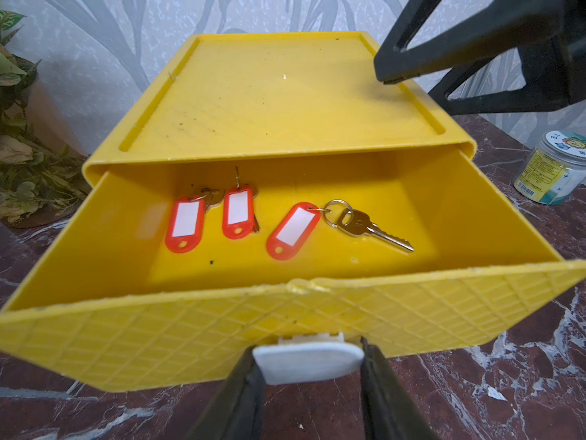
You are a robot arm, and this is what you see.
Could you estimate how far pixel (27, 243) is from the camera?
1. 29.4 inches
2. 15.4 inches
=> 2
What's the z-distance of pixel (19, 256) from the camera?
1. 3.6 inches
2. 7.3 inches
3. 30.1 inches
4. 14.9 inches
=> 4
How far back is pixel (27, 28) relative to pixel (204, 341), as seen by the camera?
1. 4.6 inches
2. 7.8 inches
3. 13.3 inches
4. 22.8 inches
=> 3
